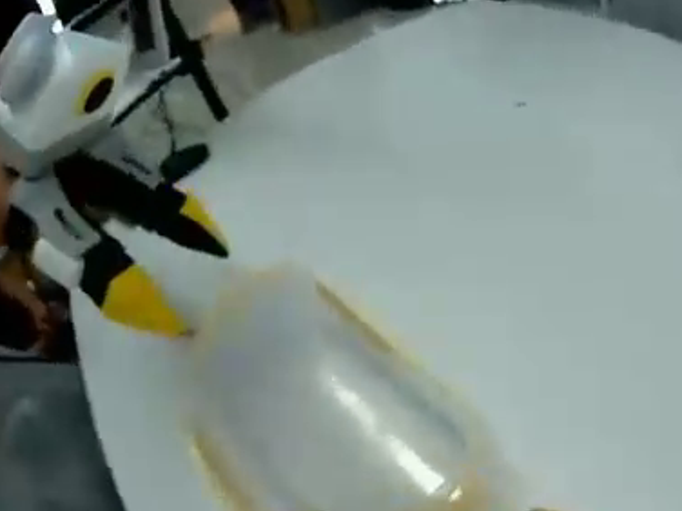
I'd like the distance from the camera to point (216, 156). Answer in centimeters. 58.2 centimeters.
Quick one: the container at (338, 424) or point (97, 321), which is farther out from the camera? Point (97, 321).
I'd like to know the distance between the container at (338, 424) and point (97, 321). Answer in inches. 15.1 inches.
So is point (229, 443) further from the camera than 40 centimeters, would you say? No.
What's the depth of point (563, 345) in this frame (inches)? 8.2 inches.
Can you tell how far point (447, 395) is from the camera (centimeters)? 21.7 centimeters.
